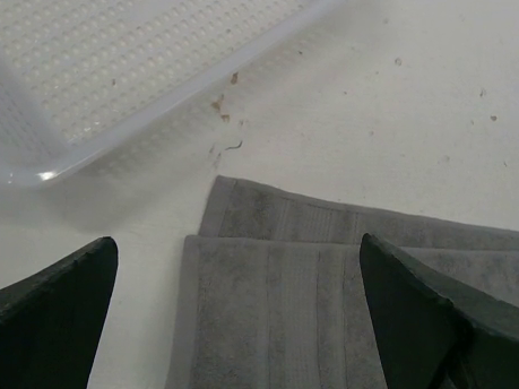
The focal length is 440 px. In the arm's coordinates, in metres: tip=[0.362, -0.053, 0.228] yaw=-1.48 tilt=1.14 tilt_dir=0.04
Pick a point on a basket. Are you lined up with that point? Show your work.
Basket: at (61, 18)
Where the gripper would land if lowered straight down: (220, 277)
Gap right in the image ≈ -0.149 m
Gap up in the image ≈ 0.223 m
Image right, in the arm's axes = (cos(yaw), sin(yaw)) = (cos(-1.48), sin(-1.48)) = (0.091, -0.996)
Image up, in the arm's axes = (-sin(yaw), cos(yaw)) = (0.996, 0.091)
Move = gap right * image right + gap up * image up = -0.149 * (0.091, -0.996) + 0.223 * (0.996, 0.091) = (0.209, 0.169) m
New position = tip + move = (0.362, -0.053) + (0.209, 0.169) = (0.571, 0.116) m
Length of the move = sqrt(0.209^2 + 0.169^2) = 0.269 m
Lined up (within 0.02 m)? 0.269 >= 0.02, so no
